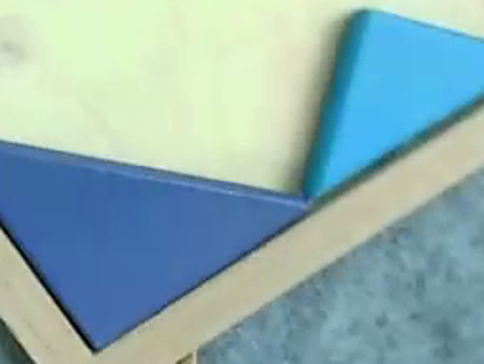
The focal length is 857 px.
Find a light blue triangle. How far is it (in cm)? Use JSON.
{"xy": [395, 86], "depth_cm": 16.0}
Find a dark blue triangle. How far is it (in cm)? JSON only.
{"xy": [121, 235], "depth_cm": 15.8}
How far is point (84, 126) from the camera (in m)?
0.156
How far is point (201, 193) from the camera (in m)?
0.158
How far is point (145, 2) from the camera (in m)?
0.154
